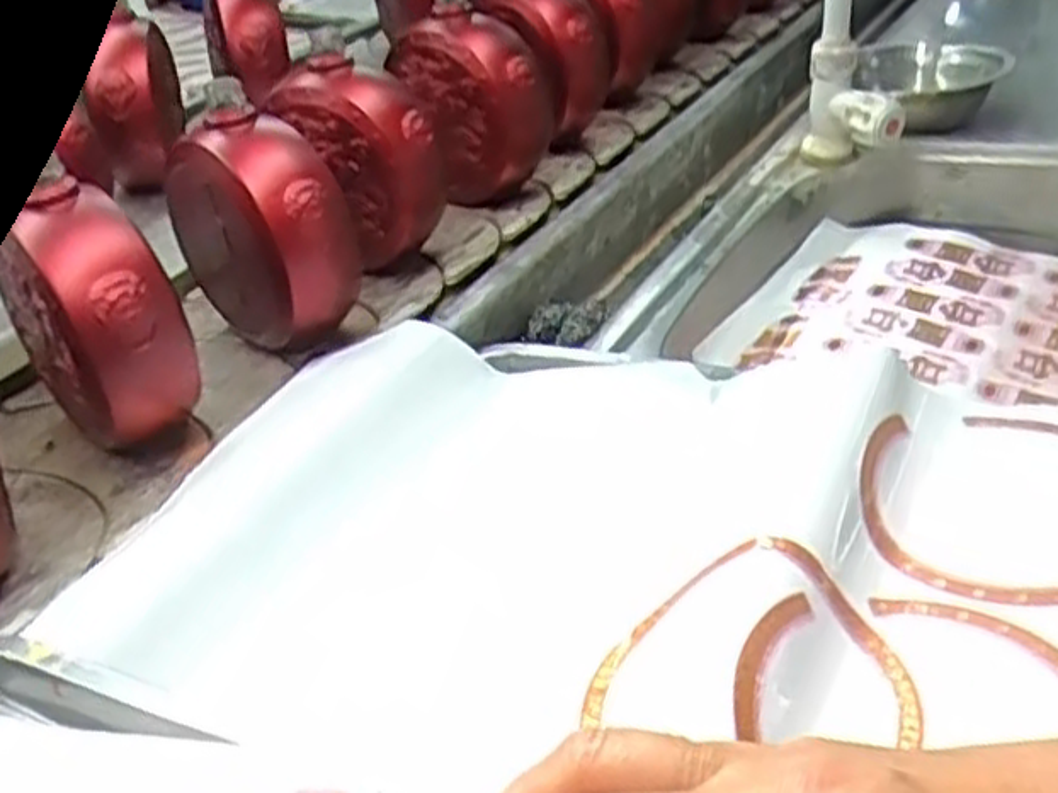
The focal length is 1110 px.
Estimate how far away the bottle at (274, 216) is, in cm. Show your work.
Opposite edges: (208, 112), (326, 333)
Physical size ~ 15.3 cm
Size in pixels = sqrt((326 - 208)**2 + (333 - 112)**2) = 251 px
Depth = focal length * physical size / size in pixels = 1110 * 15.3 / 251 = 67.7 cm
